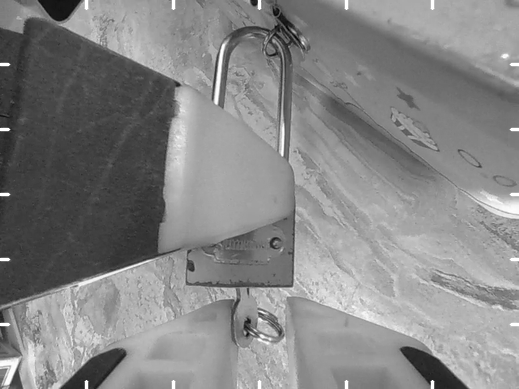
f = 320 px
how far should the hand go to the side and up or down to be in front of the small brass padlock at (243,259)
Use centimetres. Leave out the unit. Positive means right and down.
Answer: -0.6, -2.0
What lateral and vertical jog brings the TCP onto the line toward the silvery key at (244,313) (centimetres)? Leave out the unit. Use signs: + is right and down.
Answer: -0.5, -0.3
